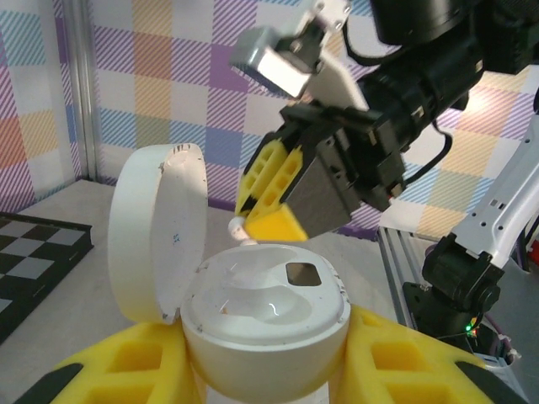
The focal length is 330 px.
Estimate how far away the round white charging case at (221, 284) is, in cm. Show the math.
True size ≈ 5.7 cm
Edge pixels: (115, 191), (328, 378)
Size in the image = sqrt((328 - 115)^2 + (378 - 191)^2) = 283 px
Distance = focal length * true size / size in the image = 330 * 5.7 / 283 = 6.6 cm
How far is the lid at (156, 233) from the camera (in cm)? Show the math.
True size ≈ 3.7 cm
Edge pixels: (151, 321), (162, 145)
Size in the image = sqrt((162 - 151)^2 + (321 - 145)^2) = 176 px
Distance = focal length * true size / size in the image = 330 * 3.7 / 176 = 6.9 cm
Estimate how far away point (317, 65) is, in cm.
18.0
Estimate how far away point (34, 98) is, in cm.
65.5
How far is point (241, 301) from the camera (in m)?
0.071
